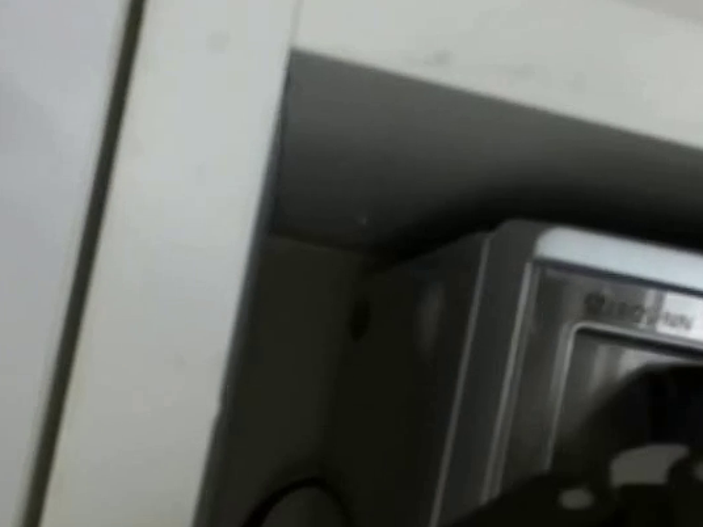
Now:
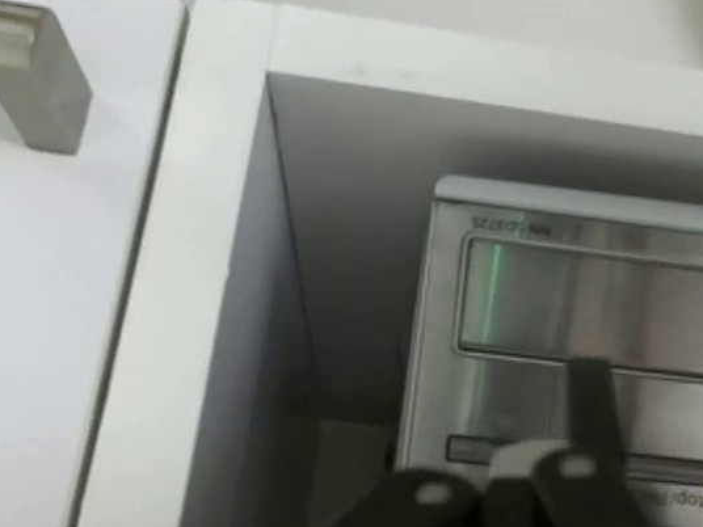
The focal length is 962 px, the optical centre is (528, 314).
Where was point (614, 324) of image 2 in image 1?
out of view
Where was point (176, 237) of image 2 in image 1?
[134, 331]
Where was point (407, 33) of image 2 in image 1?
out of view
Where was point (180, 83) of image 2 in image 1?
[142, 52]
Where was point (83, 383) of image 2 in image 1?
out of view
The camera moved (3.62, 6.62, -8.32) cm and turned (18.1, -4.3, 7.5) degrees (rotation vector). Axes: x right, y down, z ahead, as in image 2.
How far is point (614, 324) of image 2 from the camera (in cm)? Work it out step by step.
In image 1: out of view, so can't triangulate
Estimated depth ≈ 22.8 cm
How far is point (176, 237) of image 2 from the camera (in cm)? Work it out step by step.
In image 1: (134, 331)
Lens distortion: small
Corrected for the turn = (134, 331) rotated by (-18.1, 4.3, -7.5) degrees = (220, 692)
Parallax in y = 692 - 237 = 455 px
Pixels from centre = 692 - 314 = 378 px
Depth = (focal length · move down - pixels from centre · move ahead) / parallax = (962 · 6.62 - 378 · (-8.32)) / 455 = (6368.44 - (-3144.96)) / 455 = 9513.4 / 455 = 20.9 cm
